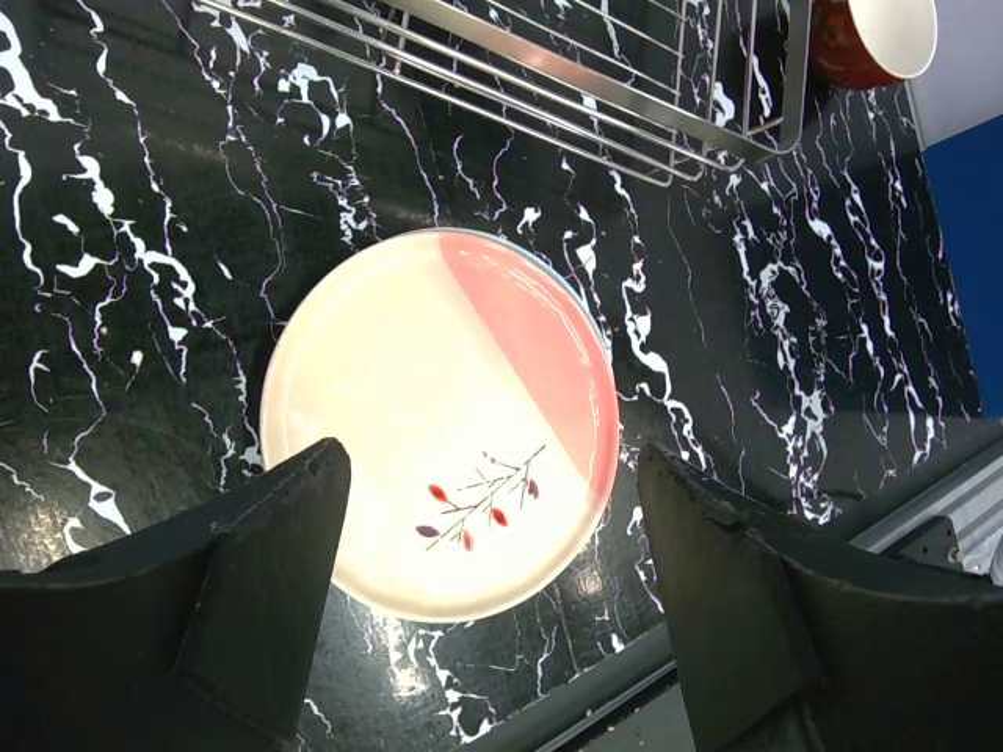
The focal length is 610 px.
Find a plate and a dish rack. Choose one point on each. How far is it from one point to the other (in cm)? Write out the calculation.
Plate: at (441, 353), depth: about 33.8 cm
Dish rack: at (646, 69), depth: about 44.3 cm
Gap across the image: about 25.4 cm
Depth gap = 44.3 - 33.8 = 10.5 cm
Distance = sqrt(gap across the image^2 + depth gap^2) = sqrt(25.4^2 + 10.5^2) = 27.5 cm
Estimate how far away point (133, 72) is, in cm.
29.6
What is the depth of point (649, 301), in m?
0.43
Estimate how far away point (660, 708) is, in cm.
40.7
